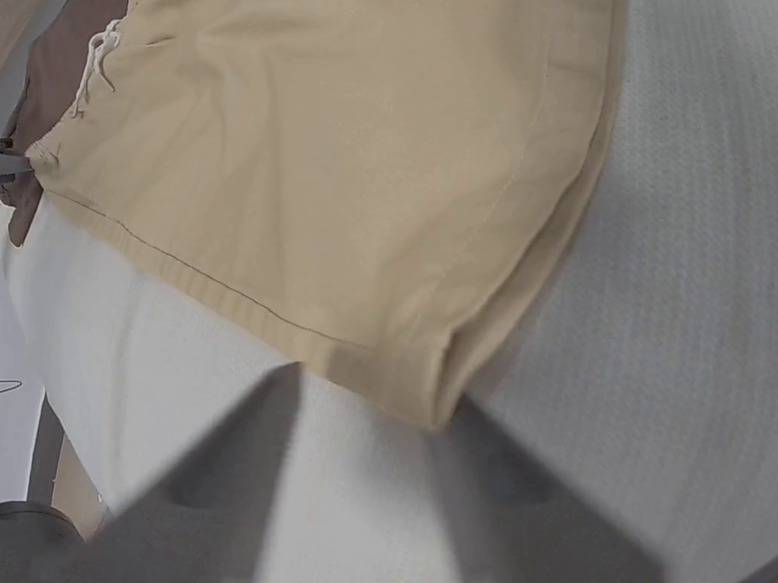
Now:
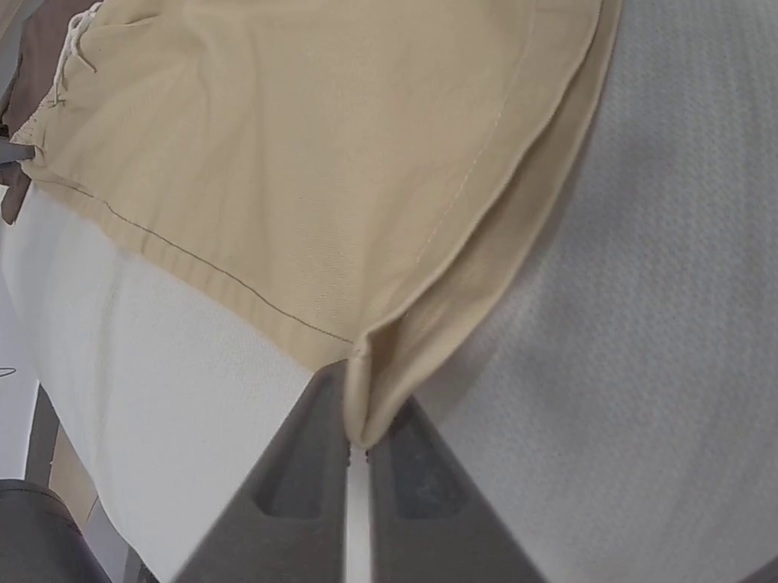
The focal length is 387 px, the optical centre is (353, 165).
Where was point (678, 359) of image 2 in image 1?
[668, 399]
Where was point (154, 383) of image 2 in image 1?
[170, 412]
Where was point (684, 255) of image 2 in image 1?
[675, 303]
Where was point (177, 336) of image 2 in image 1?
[193, 368]
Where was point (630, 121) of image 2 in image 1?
[628, 173]
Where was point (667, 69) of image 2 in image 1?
[664, 122]
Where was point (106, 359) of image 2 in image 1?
[120, 387]
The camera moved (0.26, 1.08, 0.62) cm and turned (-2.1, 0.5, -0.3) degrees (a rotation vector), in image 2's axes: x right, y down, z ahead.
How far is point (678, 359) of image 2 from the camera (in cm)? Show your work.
Same point in image 1: (668, 399)
Lens distortion: too large to triangulate
Depth ≈ 6.4 cm
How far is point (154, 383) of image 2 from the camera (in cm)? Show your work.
Same point in image 1: (170, 412)
Lens distortion: too large to triangulate
Depth ≈ 14.9 cm
